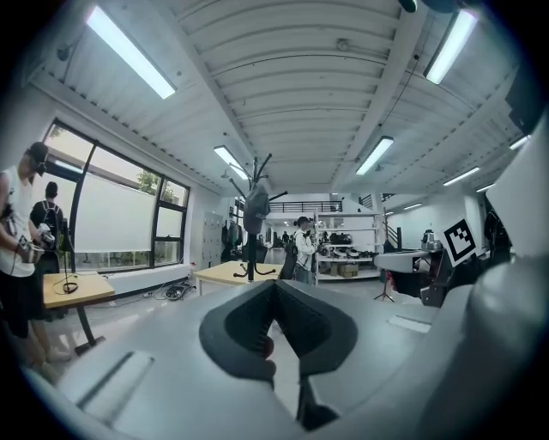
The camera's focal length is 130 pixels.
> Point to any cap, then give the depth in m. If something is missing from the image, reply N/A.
column 256, row 202, 0.62 meters
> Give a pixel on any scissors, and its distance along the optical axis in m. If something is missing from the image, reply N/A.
N/A
